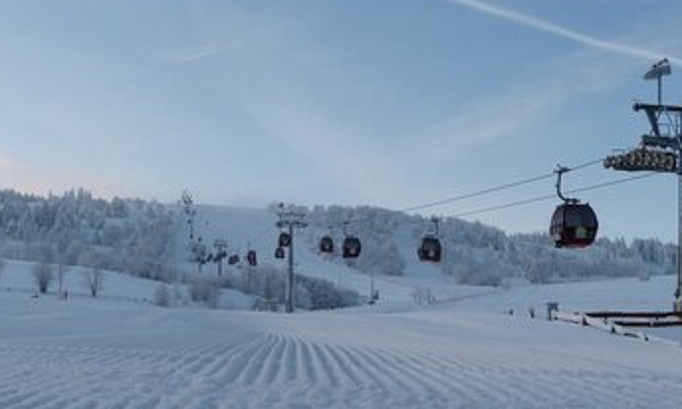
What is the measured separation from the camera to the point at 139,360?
13368 millimetres

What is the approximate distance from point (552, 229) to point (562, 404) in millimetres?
14543

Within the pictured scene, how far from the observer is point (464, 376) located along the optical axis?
11.9m

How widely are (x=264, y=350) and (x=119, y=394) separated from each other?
8.53 metres

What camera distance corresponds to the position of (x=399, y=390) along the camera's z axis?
33.0ft

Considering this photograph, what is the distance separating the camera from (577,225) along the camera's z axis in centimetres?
2274

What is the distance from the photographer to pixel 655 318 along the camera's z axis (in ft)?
101

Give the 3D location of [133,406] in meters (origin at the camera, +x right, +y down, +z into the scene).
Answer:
(-2.22, 2.17, 8.23)

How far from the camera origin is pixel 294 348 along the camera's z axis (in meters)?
18.5

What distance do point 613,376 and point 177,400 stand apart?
698 cm

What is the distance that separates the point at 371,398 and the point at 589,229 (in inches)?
601

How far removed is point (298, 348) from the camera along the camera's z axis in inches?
730

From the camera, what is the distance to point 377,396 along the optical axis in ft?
31.0

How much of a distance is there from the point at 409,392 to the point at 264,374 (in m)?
2.93

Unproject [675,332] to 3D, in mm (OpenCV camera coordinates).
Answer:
(12139, 4674, 27688)

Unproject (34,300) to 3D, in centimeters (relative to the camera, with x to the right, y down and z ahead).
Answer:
(-2259, 718, 5719)

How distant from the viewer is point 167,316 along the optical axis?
3606 centimetres
